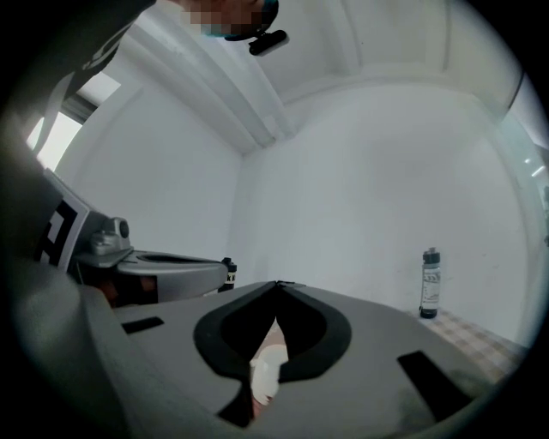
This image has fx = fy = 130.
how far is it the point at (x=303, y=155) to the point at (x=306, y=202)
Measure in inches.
13.6 inches
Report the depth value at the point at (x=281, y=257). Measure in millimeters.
676 millimeters
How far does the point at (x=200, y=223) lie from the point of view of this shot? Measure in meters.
0.751 meters
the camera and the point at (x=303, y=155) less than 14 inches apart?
nope
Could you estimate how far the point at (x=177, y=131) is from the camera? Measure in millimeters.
624 millimeters
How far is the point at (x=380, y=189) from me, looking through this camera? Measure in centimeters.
51.6 centimeters
